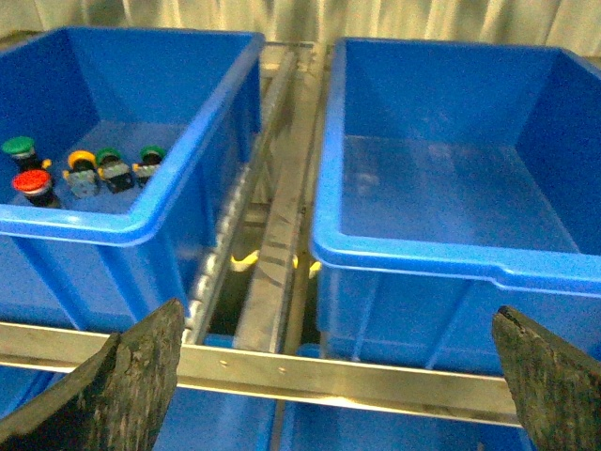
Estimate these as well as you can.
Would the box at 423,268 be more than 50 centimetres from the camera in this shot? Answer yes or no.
No.

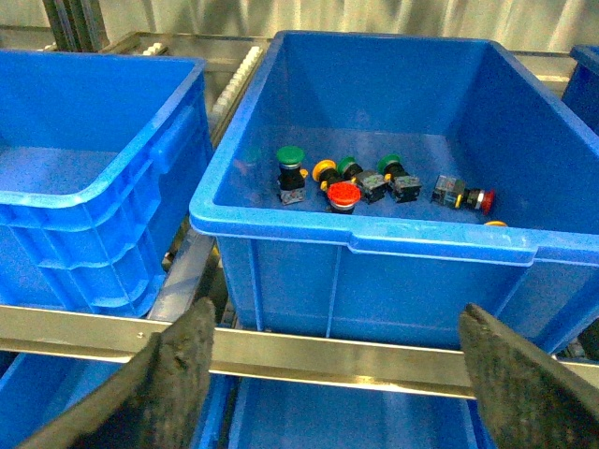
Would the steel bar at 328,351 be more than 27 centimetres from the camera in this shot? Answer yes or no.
Yes.

